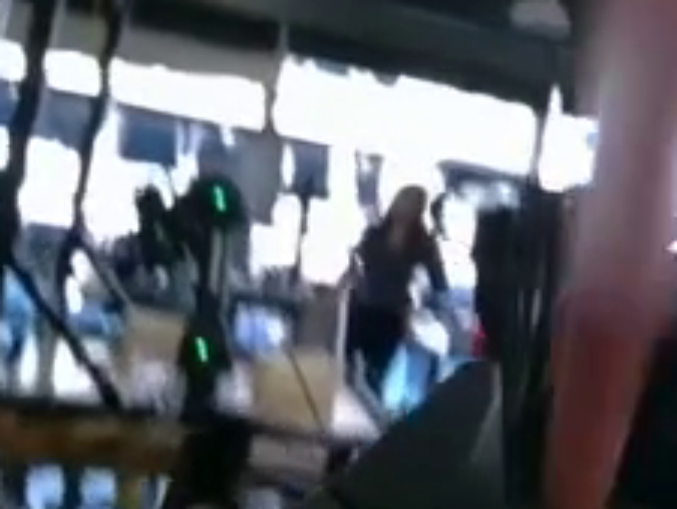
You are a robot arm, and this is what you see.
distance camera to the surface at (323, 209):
4.671m.
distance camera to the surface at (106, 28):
2.658m.
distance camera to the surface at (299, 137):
4.686m.
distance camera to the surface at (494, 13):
4.671m.
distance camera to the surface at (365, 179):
4.670m.
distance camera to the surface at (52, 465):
1.583m.
